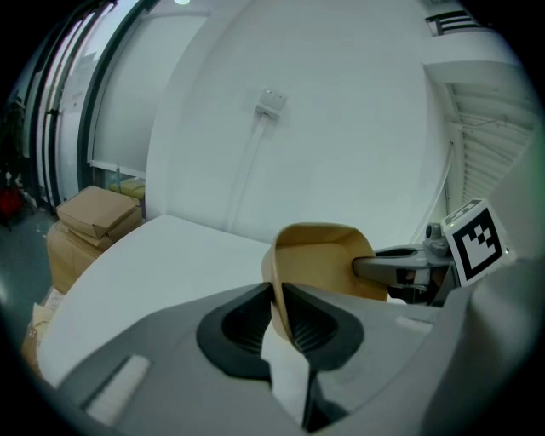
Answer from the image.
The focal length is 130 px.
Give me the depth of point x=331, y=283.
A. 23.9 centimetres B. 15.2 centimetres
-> B.
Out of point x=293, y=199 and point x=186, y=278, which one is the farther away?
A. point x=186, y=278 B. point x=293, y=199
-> B.
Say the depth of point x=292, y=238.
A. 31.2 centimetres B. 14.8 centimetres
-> B.
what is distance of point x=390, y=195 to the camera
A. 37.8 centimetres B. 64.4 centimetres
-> B.
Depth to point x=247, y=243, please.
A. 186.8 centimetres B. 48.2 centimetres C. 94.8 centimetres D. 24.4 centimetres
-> B.
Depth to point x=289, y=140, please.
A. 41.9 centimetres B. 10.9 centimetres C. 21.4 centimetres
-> A.
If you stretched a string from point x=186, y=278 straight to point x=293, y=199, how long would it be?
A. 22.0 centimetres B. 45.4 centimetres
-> B.
